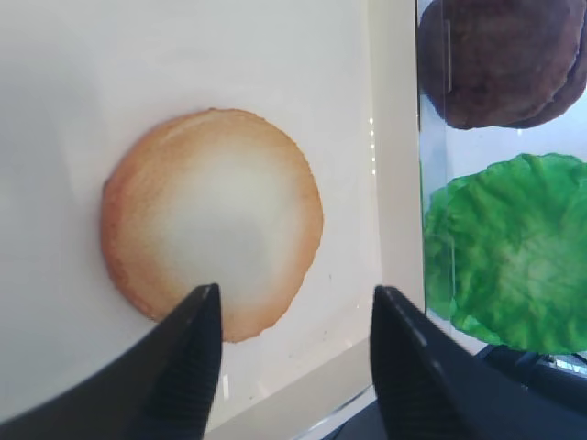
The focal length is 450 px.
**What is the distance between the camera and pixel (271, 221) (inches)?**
8 inches

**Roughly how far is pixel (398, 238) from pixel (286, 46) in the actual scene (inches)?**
5 inches

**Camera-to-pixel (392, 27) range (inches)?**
9 inches

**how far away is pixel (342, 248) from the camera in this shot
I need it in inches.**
10 inches

